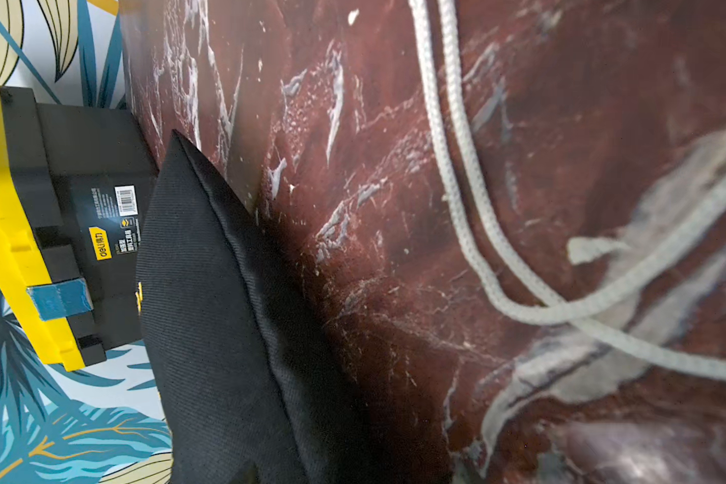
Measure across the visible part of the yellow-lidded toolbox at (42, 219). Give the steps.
Real span ≈ 29.8 cm
Edge pixels: (30, 341), (54, 105)
Apparent span = sqrt((54 - 30)^2 + (341 - 105)^2) = 237 px
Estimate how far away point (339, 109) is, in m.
0.131
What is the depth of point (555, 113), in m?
0.075
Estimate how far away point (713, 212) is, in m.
0.058
